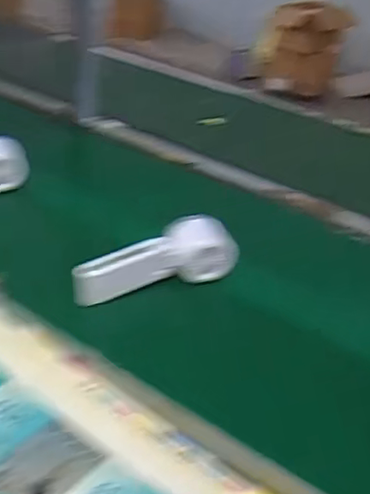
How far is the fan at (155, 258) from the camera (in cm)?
68.1
